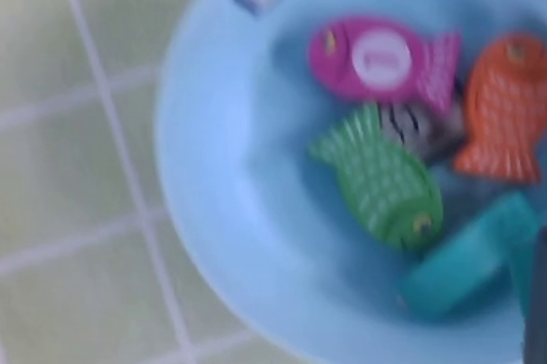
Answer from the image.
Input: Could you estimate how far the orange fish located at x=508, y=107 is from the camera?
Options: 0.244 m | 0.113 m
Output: 0.244 m
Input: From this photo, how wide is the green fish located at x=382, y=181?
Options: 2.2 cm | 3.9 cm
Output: 2.2 cm
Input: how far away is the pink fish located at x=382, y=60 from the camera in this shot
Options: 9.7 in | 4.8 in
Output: 9.7 in
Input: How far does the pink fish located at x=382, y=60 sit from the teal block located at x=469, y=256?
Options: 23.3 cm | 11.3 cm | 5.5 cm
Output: 5.5 cm
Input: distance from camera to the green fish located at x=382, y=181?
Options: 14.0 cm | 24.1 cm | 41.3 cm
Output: 24.1 cm
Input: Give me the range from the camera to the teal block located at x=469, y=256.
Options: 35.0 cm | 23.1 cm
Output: 23.1 cm
